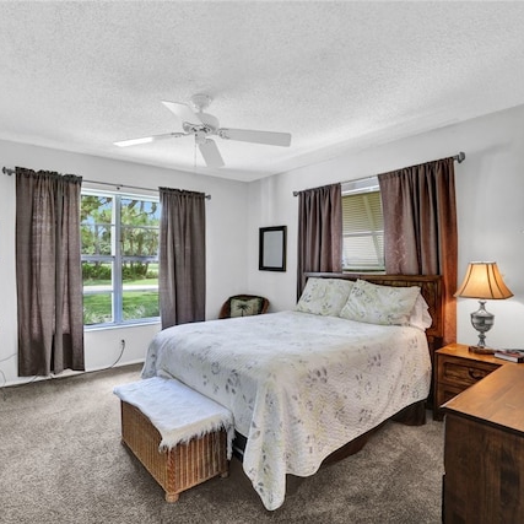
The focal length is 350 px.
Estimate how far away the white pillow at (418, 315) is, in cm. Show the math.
Edges: (422, 295), (410, 326)
Physical size ≈ 29.4 cm
Size in the image = √((422 − 410)² + (326 − 295)²) = 33 px
Depth = focal length × physical size / size in the image = 350 × 29.4 / 33 = 311.8 cm
